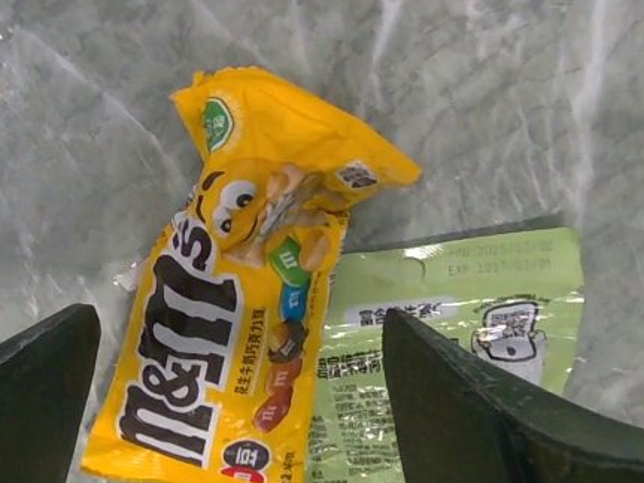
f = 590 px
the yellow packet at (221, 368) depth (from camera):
6 in.
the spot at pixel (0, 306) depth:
6 in.
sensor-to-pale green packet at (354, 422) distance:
7 in.
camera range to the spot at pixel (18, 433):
4 in.
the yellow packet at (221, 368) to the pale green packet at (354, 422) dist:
2 in.
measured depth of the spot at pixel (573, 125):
6 in.
